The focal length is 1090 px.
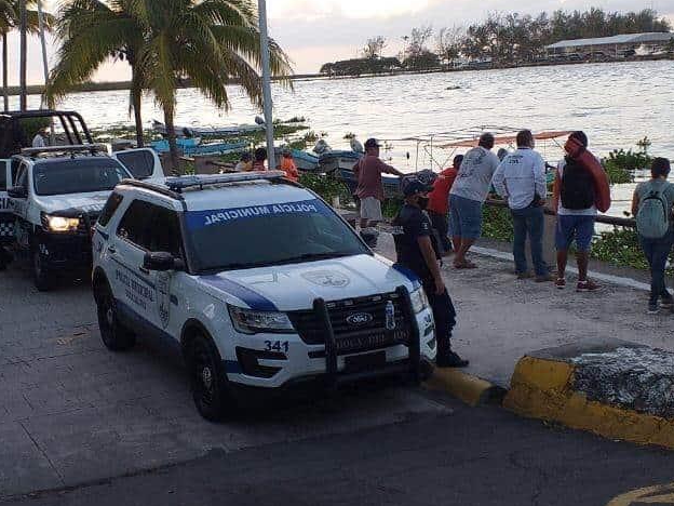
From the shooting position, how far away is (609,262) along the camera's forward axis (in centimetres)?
1559

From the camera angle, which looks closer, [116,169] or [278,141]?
[116,169]

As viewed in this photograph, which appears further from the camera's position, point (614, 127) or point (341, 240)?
point (614, 127)

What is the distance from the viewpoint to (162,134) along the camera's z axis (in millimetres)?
63113

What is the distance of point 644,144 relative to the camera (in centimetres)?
4492

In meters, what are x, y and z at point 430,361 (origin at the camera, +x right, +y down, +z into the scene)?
(0.72, 0.84, 8.47)

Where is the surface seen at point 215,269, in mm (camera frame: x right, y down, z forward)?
(-989, 136, 8834)

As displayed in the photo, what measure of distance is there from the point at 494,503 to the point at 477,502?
10cm

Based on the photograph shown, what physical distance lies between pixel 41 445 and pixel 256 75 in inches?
633

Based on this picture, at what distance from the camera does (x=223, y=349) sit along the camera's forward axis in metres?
8.12

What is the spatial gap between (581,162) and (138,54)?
13.6 meters

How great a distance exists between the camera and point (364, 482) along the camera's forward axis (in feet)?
23.0

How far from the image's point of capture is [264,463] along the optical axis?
7.56 metres

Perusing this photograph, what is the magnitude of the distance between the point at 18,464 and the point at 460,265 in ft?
24.7

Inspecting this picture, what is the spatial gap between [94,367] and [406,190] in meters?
3.51

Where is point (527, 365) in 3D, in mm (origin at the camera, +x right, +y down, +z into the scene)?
(1472, 873, 8519)

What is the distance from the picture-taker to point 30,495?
7.16 metres

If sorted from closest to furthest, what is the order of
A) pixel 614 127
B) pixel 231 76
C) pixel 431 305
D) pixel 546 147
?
pixel 431 305 → pixel 231 76 → pixel 546 147 → pixel 614 127

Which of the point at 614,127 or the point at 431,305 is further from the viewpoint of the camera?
the point at 614,127

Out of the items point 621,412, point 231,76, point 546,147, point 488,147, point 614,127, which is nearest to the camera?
point 621,412

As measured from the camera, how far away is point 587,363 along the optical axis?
26.6ft

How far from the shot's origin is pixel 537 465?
23.5 ft

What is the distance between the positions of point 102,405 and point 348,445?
2.42 metres
